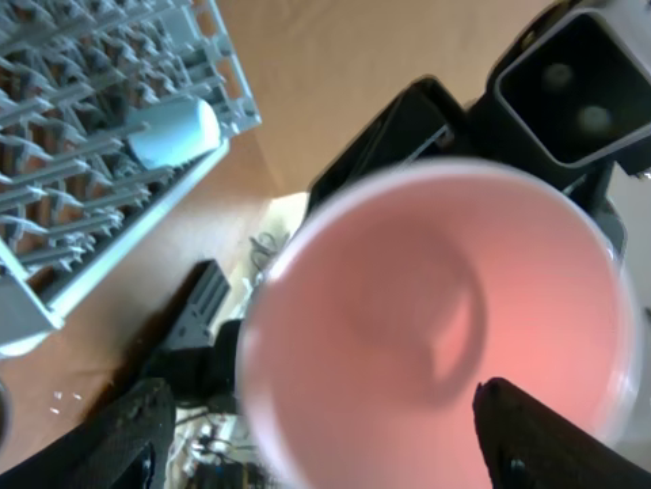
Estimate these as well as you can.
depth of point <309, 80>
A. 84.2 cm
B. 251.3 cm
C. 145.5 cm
A

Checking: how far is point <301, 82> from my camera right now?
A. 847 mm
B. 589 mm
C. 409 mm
A

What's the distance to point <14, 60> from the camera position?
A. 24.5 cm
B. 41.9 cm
B

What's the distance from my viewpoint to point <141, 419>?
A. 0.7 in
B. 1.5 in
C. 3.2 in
C

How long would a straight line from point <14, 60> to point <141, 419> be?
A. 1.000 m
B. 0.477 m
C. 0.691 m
B

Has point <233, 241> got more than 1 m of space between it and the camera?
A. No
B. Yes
A

